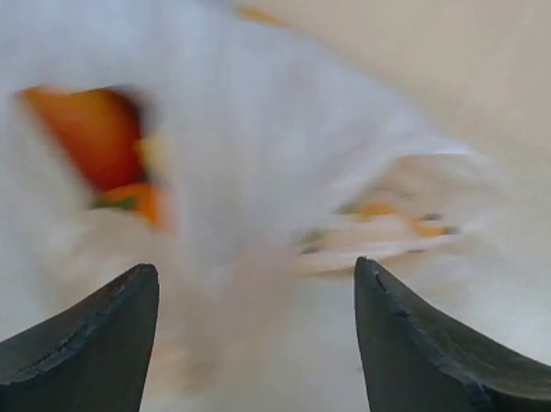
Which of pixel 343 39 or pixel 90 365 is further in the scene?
pixel 343 39

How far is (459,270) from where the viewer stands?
335 mm

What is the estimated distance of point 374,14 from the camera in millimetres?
362

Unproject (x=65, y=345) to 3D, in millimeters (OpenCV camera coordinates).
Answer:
(-34, 23, 90)

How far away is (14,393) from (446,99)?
0.326 m

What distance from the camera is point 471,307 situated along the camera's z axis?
331 mm

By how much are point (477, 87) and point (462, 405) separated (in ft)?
1.039

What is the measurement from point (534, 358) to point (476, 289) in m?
0.051

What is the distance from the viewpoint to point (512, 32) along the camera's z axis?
348mm

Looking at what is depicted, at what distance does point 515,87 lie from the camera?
343 millimetres

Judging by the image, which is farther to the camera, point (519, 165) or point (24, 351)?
point (519, 165)

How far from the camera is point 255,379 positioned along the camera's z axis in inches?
13.56

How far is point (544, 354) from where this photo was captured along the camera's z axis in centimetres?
32.3

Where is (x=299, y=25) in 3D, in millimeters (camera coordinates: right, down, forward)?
(16, -120, 368)

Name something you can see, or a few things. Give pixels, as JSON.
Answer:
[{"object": "film", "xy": [91, 136]}]

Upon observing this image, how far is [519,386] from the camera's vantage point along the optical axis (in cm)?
6.6

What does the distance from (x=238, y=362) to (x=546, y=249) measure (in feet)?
0.654
